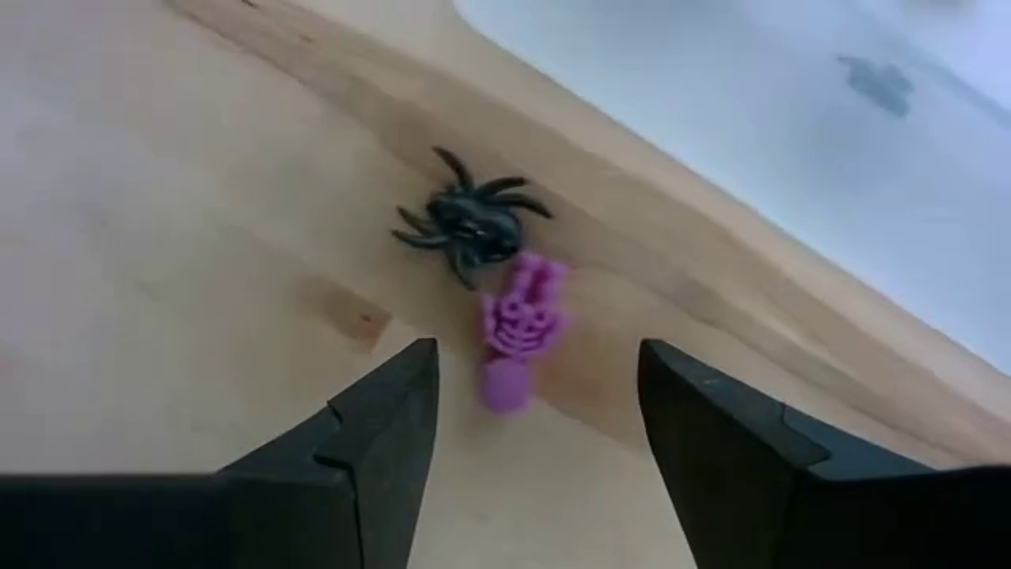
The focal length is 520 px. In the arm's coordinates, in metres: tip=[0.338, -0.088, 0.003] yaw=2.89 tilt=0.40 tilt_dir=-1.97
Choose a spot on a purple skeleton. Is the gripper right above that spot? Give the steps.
Purple skeleton: at (517, 324)
Spot straight below the gripper: (546, 366)
Error right in the picture ≈ -0.006 m
Error up in the picture ≈ 0.009 m
Picture right, in the arm's axes = (cos(yaw), sin(yaw)) = (cos(2.89), sin(2.89)) = (-0.969, 0.249)
Picture up, in the arm's axes = (-sin(yaw), cos(yaw)) = (-0.249, -0.969)
Move = error right * picture right + error up * picture up = -0.006 * (-0.969, 0.249) + 0.009 * (-0.249, -0.969) = (0.004, -0.010) m
Goal = tip + move = (0.338, -0.088) + (0.004, -0.010) = (0.342, -0.098) m
Distance to move = sqrt(0.004^2 + (-0.010)^2) = 0.011 m
Lined up (within 0.02 m)? 0.011 < 0.02, so yes
